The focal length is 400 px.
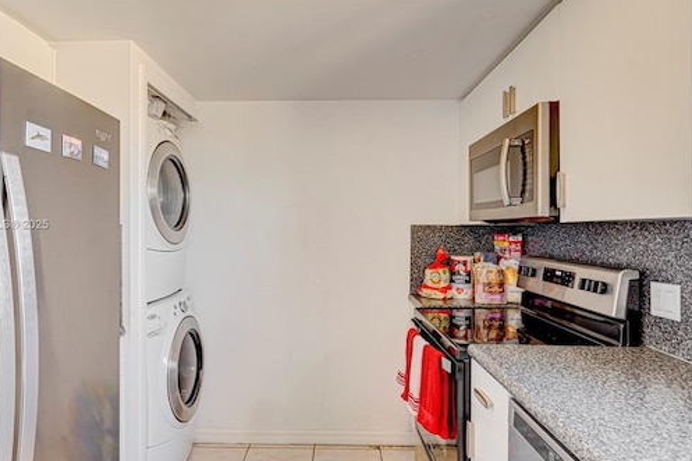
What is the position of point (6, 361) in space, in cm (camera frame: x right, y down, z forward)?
(-69, 27, 77)

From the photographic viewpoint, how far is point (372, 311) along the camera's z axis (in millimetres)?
2575

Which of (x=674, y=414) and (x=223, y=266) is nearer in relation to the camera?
(x=674, y=414)

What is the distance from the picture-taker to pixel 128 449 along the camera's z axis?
1687 mm

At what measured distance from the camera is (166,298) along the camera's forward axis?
6.72 feet

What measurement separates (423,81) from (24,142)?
1895 mm

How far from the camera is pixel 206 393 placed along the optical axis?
2.51m

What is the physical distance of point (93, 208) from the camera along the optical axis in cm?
111

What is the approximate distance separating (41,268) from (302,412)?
79.2 inches

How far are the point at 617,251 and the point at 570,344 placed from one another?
390 millimetres

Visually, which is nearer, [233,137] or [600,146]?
[600,146]

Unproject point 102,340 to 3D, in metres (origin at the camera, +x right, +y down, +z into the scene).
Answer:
(-0.74, 0.33, 1.16)

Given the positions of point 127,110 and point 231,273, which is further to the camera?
point 231,273

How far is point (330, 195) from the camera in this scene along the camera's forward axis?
2.56m

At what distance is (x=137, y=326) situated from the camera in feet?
5.61

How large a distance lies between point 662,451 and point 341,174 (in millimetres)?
2036

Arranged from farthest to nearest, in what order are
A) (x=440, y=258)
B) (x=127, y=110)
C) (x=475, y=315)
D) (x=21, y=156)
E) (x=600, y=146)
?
(x=440, y=258)
(x=475, y=315)
(x=127, y=110)
(x=600, y=146)
(x=21, y=156)

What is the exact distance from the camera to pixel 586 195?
125cm

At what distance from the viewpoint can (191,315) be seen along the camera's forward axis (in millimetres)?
2290

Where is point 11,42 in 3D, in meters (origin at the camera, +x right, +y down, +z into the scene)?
(-1.29, -0.72, 1.44)

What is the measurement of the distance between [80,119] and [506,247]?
209cm

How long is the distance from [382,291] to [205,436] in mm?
1450

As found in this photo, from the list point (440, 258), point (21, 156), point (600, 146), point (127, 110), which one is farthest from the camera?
point (440, 258)
